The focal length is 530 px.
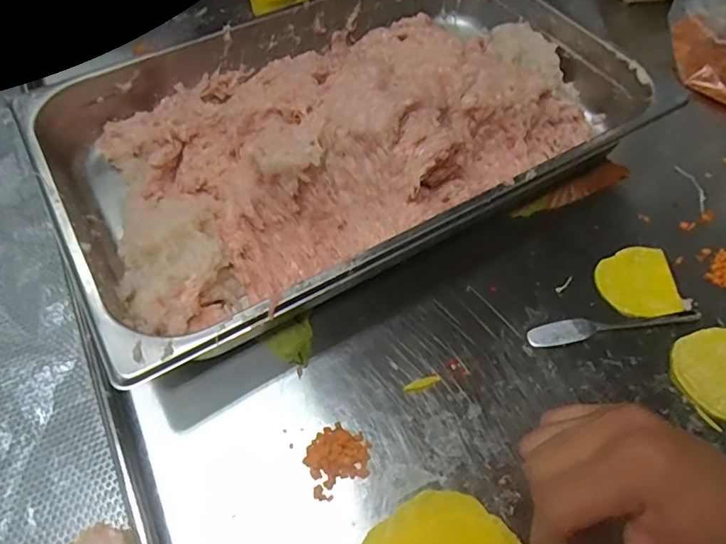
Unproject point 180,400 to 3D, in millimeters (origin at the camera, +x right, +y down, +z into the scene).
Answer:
(-144, 101, 407)

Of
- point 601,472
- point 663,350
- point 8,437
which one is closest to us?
point 601,472

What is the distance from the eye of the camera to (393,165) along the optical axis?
1.331 ft

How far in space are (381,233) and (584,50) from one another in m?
0.30

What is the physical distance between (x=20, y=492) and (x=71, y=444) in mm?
42

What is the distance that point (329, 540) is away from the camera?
33.8 centimetres

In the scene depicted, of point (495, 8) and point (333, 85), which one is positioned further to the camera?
point (495, 8)

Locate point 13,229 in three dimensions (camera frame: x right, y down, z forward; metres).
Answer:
(-0.309, -0.038, 0.451)

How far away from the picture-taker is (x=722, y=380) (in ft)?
1.33

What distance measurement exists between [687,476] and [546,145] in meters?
0.33

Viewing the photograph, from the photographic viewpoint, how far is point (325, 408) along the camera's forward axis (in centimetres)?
38.4

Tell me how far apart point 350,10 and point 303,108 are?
214 mm

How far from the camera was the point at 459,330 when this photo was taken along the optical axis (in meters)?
0.42

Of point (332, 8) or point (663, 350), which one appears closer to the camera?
point (663, 350)

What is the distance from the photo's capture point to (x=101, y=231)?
448 mm

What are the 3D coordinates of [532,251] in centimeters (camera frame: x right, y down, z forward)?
(14.6, -1.8, 46.6)

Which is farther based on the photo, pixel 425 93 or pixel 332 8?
pixel 332 8

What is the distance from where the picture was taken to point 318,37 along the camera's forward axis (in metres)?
0.58

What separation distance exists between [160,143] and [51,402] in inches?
9.53

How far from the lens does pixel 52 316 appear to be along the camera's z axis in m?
0.41

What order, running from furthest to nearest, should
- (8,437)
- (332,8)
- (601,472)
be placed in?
(332,8) > (8,437) > (601,472)

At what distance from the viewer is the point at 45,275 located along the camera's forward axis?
0.43m

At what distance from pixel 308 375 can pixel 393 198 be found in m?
0.15
